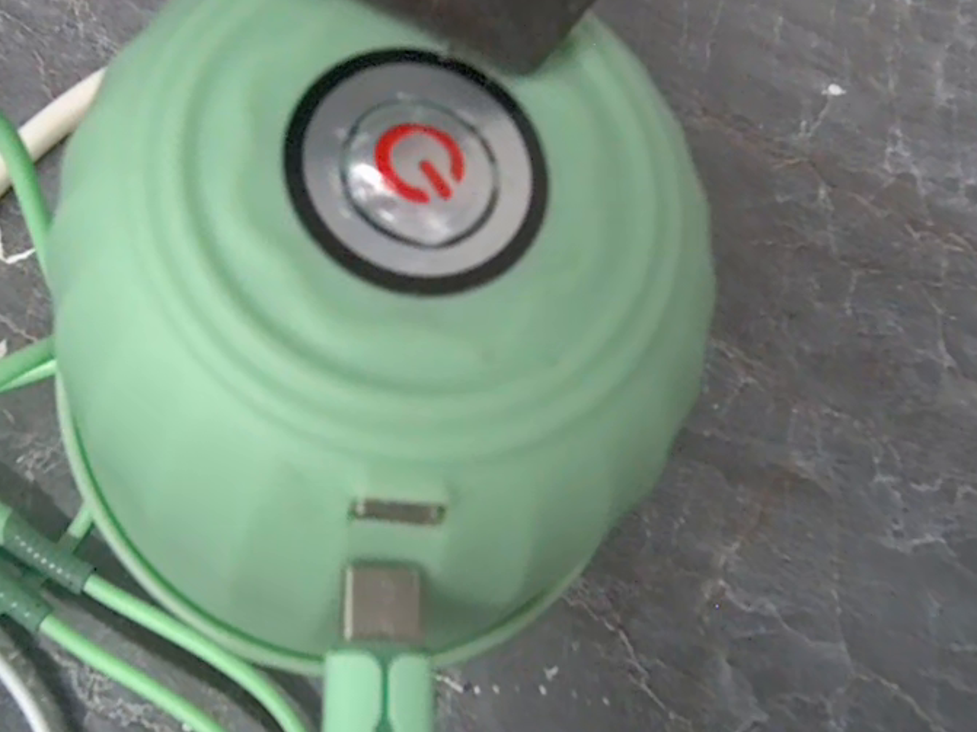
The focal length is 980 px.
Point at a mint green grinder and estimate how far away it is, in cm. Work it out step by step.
Pixel: (379, 261)
Edges: (48, 270), (697, 391)
Size in pixels = sqrt((697 - 48)**2 + (391 - 270)**2) = 660 px
True size ~ 7.4 cm
Distance = focal length * true size / size in pixels = 980 * 7.4 / 660 = 11.0 cm
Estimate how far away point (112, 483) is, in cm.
11.2
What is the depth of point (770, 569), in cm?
21.2
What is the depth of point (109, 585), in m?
0.190
